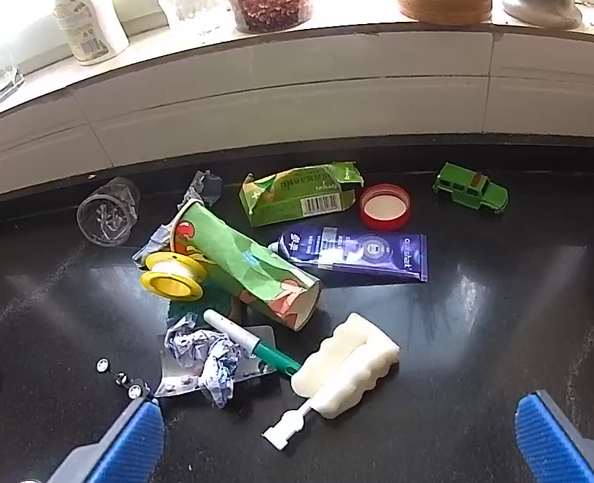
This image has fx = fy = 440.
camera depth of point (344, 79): 40.5 cm
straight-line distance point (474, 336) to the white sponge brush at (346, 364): 11.6 cm
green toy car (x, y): (470, 188)
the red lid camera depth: 42.9 cm
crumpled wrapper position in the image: (211, 357)
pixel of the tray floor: not found
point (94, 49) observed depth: 41.5 cm
